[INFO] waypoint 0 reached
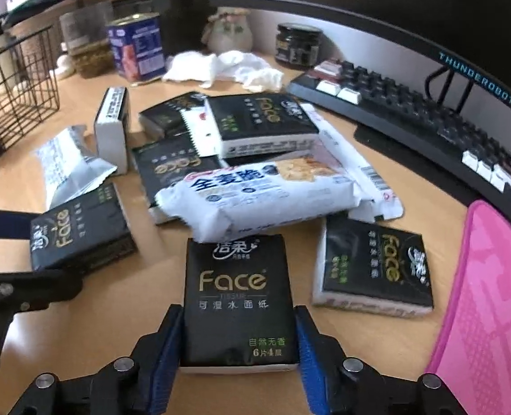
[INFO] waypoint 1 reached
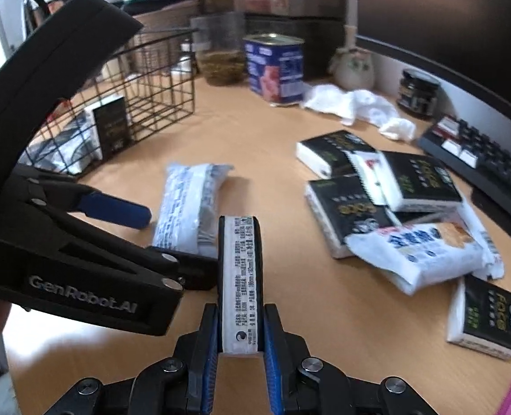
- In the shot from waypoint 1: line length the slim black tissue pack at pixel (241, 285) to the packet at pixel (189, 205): 9 cm.
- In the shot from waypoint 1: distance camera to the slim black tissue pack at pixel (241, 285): 11 cm.
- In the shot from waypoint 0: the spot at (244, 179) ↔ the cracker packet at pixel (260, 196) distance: 2 cm.
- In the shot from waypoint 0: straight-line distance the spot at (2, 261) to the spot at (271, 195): 19 cm.
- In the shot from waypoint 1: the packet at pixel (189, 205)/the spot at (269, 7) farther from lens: The spot at (269, 7).
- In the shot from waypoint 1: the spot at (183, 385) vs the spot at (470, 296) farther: The spot at (470, 296).
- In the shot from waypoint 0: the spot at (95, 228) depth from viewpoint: 13 cm.
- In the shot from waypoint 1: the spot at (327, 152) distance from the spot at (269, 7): 29 cm.
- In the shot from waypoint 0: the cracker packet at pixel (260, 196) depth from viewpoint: 12 cm.
